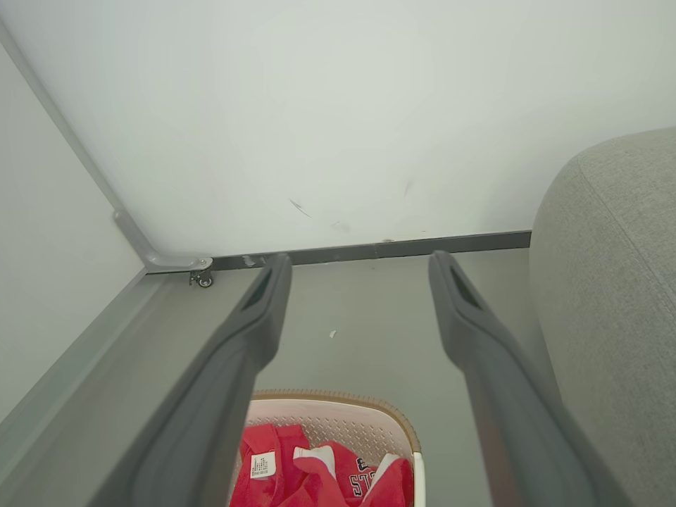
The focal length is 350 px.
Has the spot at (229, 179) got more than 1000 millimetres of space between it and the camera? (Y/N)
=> N
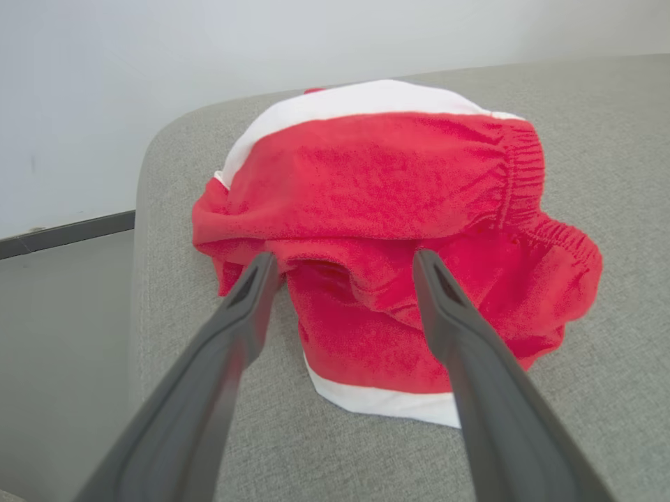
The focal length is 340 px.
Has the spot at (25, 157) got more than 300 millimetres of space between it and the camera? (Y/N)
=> Y
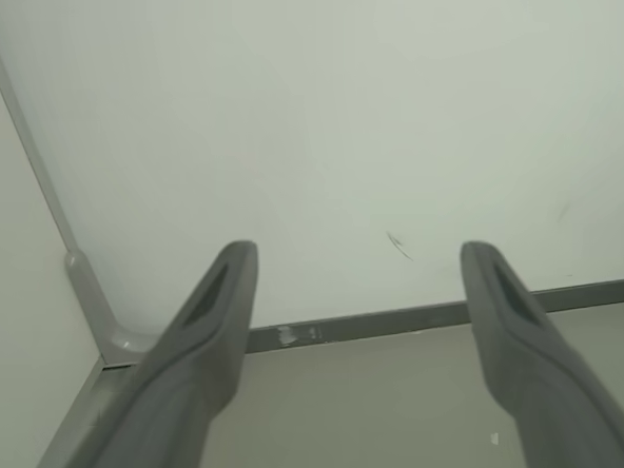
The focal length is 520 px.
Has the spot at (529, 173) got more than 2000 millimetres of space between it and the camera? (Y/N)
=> N
